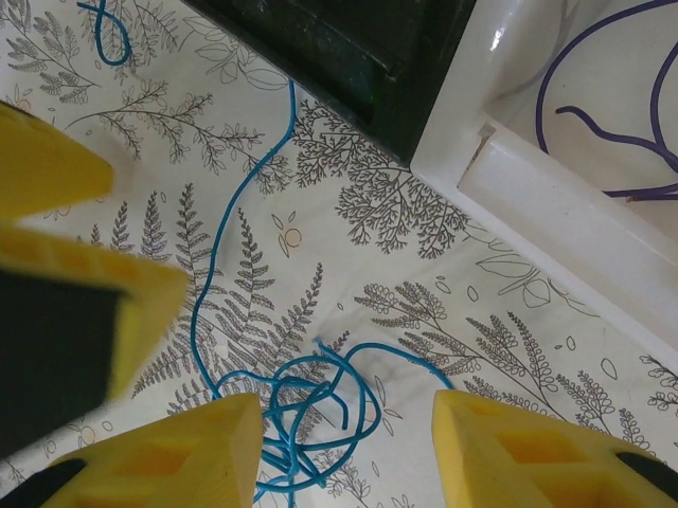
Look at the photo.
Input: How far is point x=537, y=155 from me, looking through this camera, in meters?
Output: 0.097 m
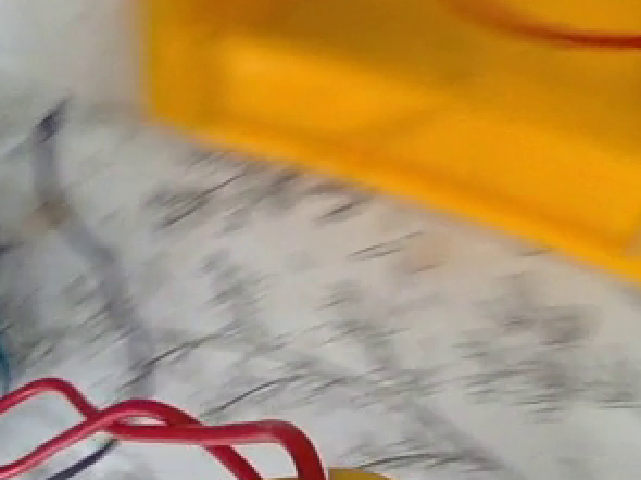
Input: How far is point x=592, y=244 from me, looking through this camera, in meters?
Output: 0.161 m
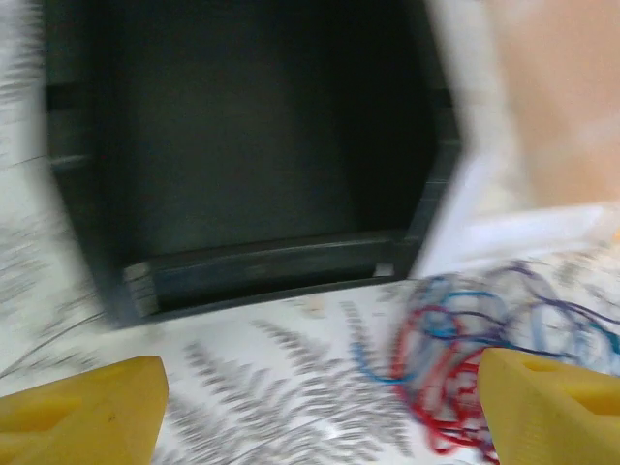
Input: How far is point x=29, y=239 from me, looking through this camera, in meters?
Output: 0.148 m
